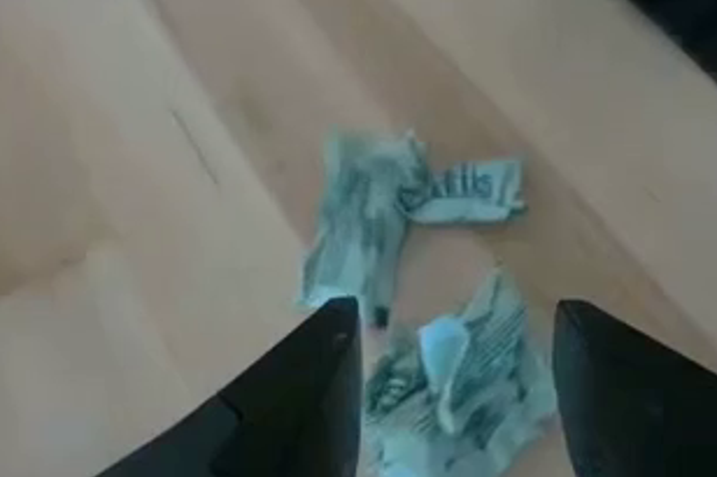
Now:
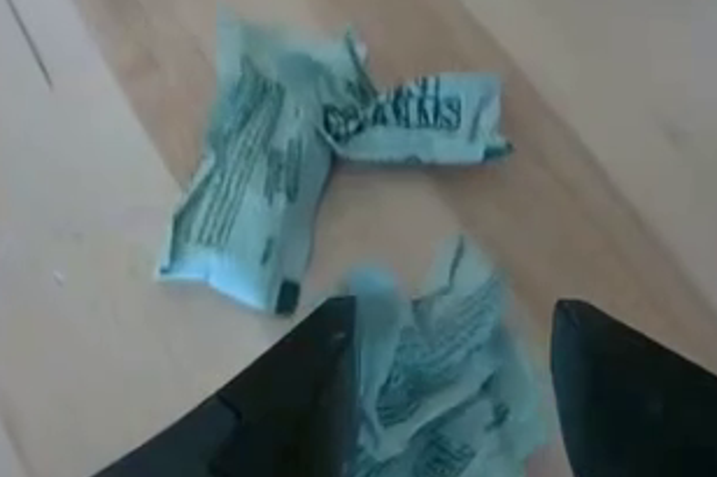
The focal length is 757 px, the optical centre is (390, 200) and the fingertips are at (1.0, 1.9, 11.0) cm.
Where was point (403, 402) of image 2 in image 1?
[461, 397]
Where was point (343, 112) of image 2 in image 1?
[411, 191]
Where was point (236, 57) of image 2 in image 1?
[337, 160]
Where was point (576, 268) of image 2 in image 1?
[580, 289]
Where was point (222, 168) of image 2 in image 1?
[333, 232]
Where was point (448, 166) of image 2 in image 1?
[484, 223]
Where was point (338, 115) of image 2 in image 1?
[408, 193]
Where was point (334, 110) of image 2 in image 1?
[405, 190]
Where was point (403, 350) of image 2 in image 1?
[465, 363]
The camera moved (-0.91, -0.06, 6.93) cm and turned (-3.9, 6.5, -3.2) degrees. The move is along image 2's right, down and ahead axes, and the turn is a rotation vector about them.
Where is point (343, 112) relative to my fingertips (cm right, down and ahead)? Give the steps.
Match in image 1: (411, 191)
Lens distortion: small
Corrected for the turn = (411, 191) rotated by (3.9, -6.5, 3.2) degrees = (327, 138)
Disparity in y = 138 - 112 = 26 px
Pixels from centre = 138 - 200 = -62 px
Depth = (focal length * move down - pixels from centre * move ahead) / disparity = (757 * (-0.06) - (-62) * 6.93) / 26 = (-45.42 - (-429.66)) / 26 = 384.24 / 26 = 14.8 cm
Right of the camera = (x - centre x) * depth / focal length = (343 - 390) * 14.8 / 757 = -0.9 cm
Down from the camera = (y - centre y) * depth / focal length = (112 - 200) * 14.8 / 757 = -1.7 cm
From the fingertips = (right, down, depth) - fingertips = (-0.9, -1.7, 14.8) - (1.0, 1.9, 11.0) = (-1.9, -3.6, 3.8) cm
Between the fingers? no
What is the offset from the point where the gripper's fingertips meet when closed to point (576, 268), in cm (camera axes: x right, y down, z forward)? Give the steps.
Match in image 1: (580, 289)
Lens distortion: small
Corrected for the turn = (580, 289) rotated by (3.9, -6.5, 3.2) degrees = (486, 244)
Disparity in x = 486 - 576 = -90 px
Pixels from centre = 486 - 390 = 96 px
Depth = (focal length * move right - pixels from centre * move ahead) / disparity = (757 * (-0.91) - 96 * 6.93) / (-90) = (-688.87 - 665.28) / (-90) = -1354.15 / (-90) = 15.0 cm
Right of the camera = (x - centre x) * depth / focal length = (576 - 390) * 15.0 / 757 = 3.7 cm
Down from the camera = (y - centre y) * depth / focal length = (268 - 200) * 15.0 / 757 = 1.3 cm
From the fingertips = (right, down, depth) - fingertips = (3.7, 1.3, 15.0) - (1.0, 1.9, 11.0) = (2.7, -0.6, 4.0) cm
Between the fingers? no
